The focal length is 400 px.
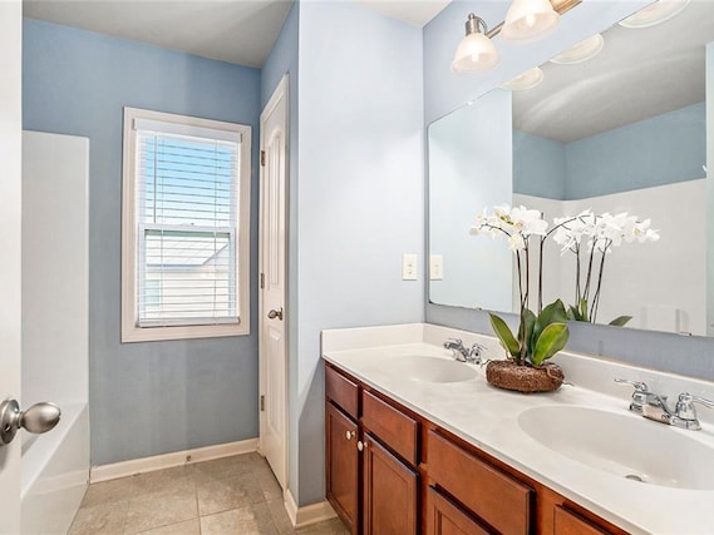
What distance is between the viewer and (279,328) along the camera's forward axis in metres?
2.15

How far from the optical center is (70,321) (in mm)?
2186

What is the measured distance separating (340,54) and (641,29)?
124 centimetres

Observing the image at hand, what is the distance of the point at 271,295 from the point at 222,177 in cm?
90

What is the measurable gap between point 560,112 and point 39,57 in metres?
2.68

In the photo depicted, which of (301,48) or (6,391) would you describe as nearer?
(6,391)

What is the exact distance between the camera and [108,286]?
7.73 feet

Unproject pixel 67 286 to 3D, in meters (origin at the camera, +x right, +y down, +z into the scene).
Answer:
(-1.55, 0.10, 2.18)

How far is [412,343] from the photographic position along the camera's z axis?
2.02m

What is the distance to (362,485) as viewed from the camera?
150 cm

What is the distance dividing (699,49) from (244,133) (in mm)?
2346

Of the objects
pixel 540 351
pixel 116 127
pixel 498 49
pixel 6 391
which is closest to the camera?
pixel 6 391

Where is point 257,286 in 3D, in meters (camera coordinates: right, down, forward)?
(-0.66, 0.13, 2.67)

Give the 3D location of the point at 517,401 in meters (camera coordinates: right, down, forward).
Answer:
(0.47, 0.39, 1.15)

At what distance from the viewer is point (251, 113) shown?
2679 millimetres

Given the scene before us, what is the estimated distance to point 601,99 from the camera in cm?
128

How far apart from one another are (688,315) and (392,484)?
100 centimetres

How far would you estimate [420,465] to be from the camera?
3.79 feet

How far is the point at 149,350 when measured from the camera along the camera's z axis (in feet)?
8.00

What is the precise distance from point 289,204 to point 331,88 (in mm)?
589

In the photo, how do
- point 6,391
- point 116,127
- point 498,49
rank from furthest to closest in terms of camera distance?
point 116,127, point 498,49, point 6,391

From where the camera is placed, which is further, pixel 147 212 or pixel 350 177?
pixel 147 212
